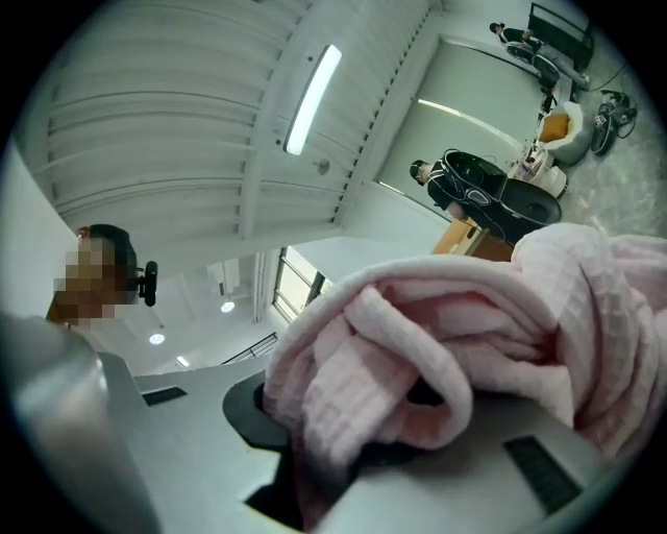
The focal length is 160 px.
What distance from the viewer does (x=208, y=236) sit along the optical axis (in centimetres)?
151.9

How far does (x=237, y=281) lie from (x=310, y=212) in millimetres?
4217

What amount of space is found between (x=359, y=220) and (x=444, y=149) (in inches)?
78.74

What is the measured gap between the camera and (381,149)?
2421 millimetres

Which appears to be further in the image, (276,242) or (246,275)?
(246,275)

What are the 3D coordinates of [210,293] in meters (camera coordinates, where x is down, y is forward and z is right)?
(0.812, 4.309, -4.266)

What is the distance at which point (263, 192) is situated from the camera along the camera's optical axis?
1730mm

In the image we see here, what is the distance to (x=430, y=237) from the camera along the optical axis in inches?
93.40

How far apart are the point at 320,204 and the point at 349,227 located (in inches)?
31.94

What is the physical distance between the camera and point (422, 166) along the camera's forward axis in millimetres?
1173

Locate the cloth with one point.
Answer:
(448, 354)

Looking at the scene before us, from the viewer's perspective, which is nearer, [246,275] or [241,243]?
[241,243]

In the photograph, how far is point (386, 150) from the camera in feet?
8.024

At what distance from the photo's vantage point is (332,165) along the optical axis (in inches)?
89.48

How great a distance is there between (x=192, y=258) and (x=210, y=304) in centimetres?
456.6

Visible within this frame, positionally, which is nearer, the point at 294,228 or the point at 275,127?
the point at 275,127

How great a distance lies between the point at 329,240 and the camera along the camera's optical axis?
140.84 inches

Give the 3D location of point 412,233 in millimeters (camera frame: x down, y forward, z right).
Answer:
(-616, 2539, 1246)
